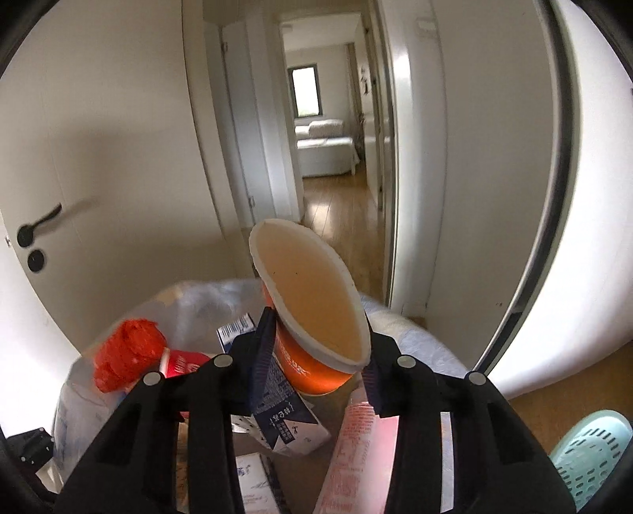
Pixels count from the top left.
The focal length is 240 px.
How far is the point at (x=313, y=111) away from the hallway at (x=340, y=214)?
A. 59in B. 225in C. 115in
Answer: C. 115in
Give me the depth of the orange paper cup at (x=313, y=312).
A. 4in B. 3in
Answer: A. 4in
Estimate depth: the point at (x=123, y=240).
A. 21in B. 13in
Answer: A. 21in
Depth-wise, how much farther is the hallway at (x=340, y=214) than the point at (x=224, y=172)?
A. 101in B. 52in
Answer: B. 52in
I want to know how far the point at (x=313, y=111) is from the camera.
A. 162in B. 81in
Answer: A. 162in
